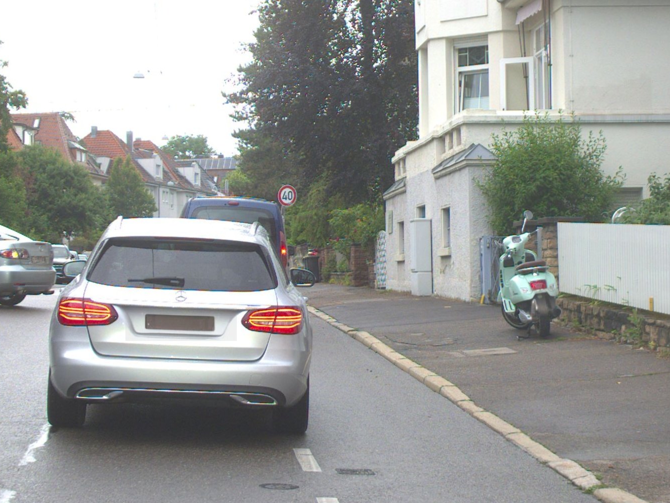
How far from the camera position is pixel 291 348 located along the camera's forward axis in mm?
10823

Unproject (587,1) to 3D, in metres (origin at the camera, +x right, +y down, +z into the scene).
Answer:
(4.25, -4.18, 28.76)

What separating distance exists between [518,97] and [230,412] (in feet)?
69.9

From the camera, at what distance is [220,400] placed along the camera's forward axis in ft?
35.0

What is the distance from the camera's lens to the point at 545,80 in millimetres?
31092

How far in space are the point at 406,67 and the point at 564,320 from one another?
22929mm

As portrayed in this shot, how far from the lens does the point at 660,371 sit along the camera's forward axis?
617 inches

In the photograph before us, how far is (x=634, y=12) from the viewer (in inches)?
1135

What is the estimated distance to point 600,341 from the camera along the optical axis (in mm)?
19019

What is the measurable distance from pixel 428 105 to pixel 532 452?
2970 centimetres

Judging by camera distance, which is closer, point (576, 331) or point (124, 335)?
point (124, 335)

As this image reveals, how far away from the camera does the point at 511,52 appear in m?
31.5

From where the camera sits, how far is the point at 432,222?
31.7 meters

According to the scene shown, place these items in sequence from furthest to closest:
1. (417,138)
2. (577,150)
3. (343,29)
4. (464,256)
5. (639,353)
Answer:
(343,29) → (417,138) → (464,256) → (577,150) → (639,353)

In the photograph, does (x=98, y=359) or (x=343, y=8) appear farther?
(x=343, y=8)

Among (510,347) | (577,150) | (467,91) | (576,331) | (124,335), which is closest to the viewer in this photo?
(124,335)

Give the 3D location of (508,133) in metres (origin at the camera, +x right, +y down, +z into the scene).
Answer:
(2.89, -1.95, 28.57)

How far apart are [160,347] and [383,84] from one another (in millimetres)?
29517

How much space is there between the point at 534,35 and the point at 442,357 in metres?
14.4

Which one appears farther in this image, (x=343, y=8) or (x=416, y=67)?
(x=343, y=8)

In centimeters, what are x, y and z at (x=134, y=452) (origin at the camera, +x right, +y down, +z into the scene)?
(-125, 124, 1068)

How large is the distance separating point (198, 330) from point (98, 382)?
2.30ft

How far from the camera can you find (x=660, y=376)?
1518 cm
